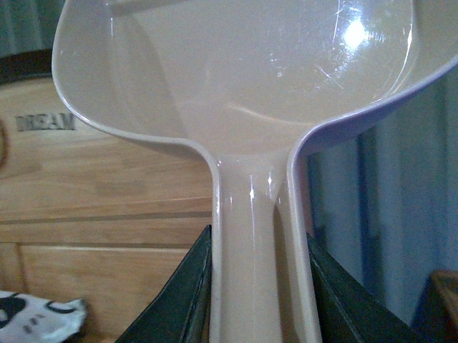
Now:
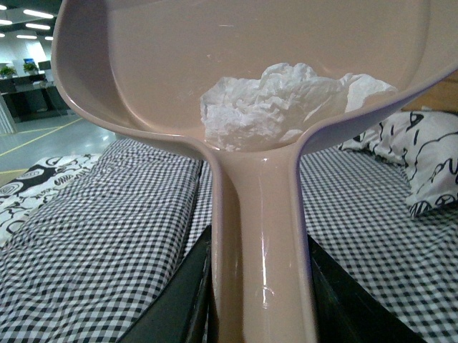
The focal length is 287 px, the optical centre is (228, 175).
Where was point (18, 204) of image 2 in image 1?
out of view
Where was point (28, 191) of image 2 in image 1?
out of view
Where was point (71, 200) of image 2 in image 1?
out of view
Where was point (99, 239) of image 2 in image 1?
out of view
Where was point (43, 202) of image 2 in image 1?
out of view
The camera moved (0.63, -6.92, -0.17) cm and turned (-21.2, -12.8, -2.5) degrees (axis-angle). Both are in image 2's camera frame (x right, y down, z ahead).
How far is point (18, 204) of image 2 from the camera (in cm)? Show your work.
In image 1: out of view, so can't triangulate
Estimated depth ~ 110.6 cm
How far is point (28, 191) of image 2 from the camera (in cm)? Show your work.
In image 1: out of view, so can't triangulate
Estimated depth ~ 121.8 cm
